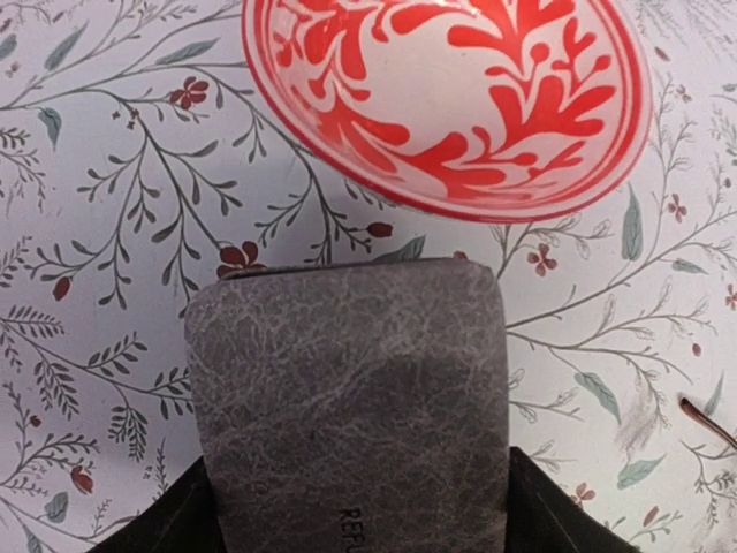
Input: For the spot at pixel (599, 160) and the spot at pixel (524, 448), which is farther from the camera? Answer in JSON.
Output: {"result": "spot at pixel (524, 448)"}
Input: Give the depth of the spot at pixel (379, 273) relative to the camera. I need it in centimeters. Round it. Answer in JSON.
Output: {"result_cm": 7}
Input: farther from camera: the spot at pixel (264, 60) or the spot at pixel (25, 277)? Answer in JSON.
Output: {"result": "spot at pixel (25, 277)"}
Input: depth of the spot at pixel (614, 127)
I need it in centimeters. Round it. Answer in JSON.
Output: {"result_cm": 9}
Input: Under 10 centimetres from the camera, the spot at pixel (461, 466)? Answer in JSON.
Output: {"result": true}
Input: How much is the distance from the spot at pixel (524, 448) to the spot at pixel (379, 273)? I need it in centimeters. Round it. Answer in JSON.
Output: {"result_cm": 11}
